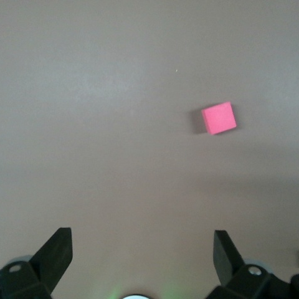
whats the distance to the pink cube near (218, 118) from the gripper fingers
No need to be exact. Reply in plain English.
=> Looks like 427 mm.
